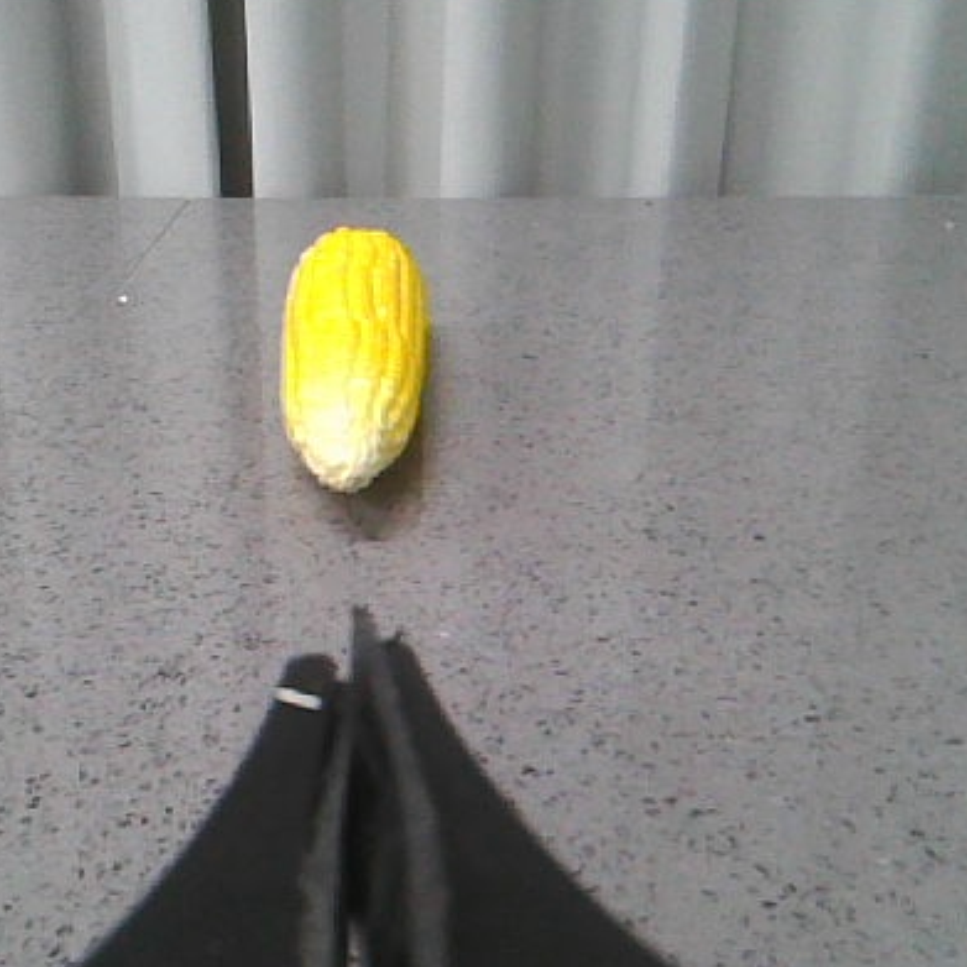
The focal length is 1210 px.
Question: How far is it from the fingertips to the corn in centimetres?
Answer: 25.7 cm

